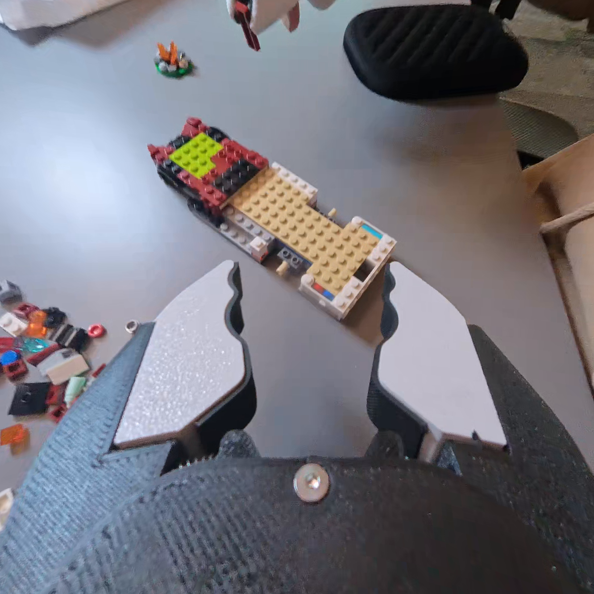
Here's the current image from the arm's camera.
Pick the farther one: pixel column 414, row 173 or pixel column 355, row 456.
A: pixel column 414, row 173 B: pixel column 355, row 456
A: pixel column 414, row 173
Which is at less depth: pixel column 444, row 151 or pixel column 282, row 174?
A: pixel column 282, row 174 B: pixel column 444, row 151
A: pixel column 282, row 174
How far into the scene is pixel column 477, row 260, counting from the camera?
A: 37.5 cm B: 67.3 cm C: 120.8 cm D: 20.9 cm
D: 20.9 cm
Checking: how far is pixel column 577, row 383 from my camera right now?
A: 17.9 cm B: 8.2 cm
A: 17.9 cm
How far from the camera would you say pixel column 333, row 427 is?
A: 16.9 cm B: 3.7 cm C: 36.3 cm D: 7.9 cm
A: 16.9 cm
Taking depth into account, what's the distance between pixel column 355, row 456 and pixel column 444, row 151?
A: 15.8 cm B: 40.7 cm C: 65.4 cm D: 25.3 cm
D: 25.3 cm
